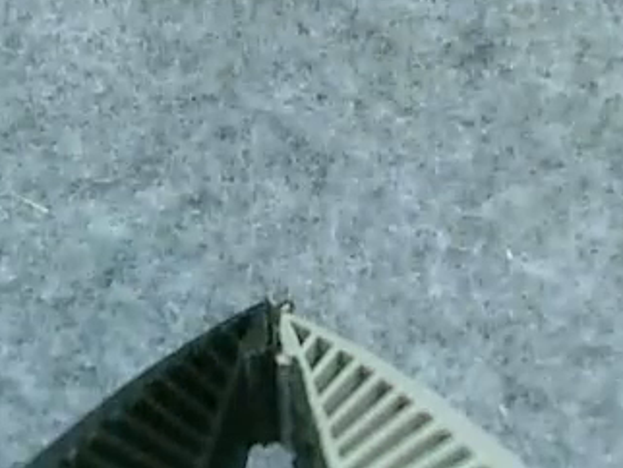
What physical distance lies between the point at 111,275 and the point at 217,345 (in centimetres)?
2.9

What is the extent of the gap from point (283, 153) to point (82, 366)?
47 millimetres

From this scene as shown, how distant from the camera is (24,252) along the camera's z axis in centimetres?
14.2

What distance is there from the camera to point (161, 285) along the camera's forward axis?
0.141 meters

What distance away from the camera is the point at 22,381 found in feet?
0.463

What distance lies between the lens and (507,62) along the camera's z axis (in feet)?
0.455

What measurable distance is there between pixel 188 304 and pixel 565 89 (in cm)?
6.9

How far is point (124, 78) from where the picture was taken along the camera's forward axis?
0.142 metres

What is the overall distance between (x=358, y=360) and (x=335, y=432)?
0.013 meters

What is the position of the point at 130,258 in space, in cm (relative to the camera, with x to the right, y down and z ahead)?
(-2.9, 0.4, 14.1)

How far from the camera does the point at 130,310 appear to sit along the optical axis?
0.461 feet

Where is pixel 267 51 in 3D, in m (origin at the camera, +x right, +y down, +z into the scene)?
(-0.007, -0.030, 0.141)

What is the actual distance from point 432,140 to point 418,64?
0.041 feet

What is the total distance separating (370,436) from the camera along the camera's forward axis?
10.2cm

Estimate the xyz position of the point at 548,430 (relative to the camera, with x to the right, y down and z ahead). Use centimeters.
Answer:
(3.7, 3.0, 13.6)

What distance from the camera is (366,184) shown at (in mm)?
139

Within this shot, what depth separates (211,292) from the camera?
0.459 ft

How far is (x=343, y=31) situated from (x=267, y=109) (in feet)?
0.058
